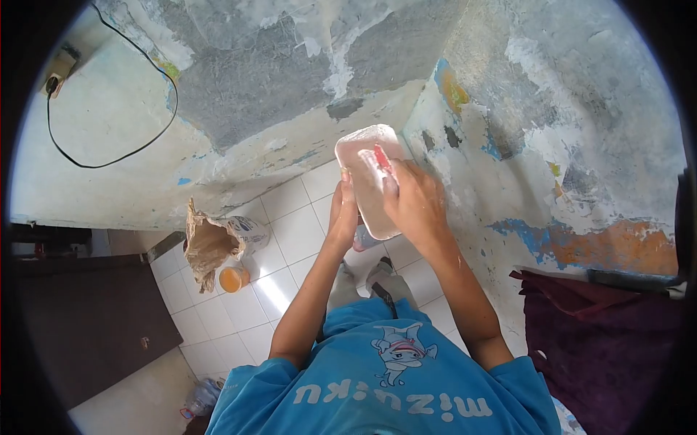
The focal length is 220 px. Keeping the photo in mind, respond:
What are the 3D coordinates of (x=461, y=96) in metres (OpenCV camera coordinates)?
(0.411, -0.486, 0.669)

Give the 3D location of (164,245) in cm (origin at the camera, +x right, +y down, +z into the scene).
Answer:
(-156.0, 17.6, 136.1)

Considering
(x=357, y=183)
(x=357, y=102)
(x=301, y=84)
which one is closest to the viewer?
(x=357, y=183)

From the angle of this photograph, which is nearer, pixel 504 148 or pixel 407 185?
pixel 407 185

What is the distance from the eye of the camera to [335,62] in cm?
53.5

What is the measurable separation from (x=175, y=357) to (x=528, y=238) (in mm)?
2414

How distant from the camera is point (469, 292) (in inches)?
11.67

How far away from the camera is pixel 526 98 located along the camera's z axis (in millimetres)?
404

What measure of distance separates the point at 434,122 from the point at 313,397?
111.6cm

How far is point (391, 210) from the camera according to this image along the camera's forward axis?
0.305 metres

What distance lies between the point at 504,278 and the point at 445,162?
661 mm

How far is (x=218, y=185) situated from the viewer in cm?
93.5

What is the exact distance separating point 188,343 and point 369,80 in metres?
2.086

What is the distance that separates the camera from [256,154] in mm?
865

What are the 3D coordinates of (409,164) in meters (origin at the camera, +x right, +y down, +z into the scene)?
(0.079, -0.084, 0.297)

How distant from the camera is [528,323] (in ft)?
2.427

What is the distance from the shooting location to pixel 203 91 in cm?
39.7

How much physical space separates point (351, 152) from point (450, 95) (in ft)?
2.106

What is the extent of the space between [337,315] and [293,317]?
193 millimetres

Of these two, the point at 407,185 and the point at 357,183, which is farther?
the point at 357,183

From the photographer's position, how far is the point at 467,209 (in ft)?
3.370

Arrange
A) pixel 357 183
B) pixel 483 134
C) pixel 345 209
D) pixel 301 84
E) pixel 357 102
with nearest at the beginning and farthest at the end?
pixel 345 209 → pixel 357 183 → pixel 301 84 → pixel 483 134 → pixel 357 102

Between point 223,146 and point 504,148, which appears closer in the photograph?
point 504,148
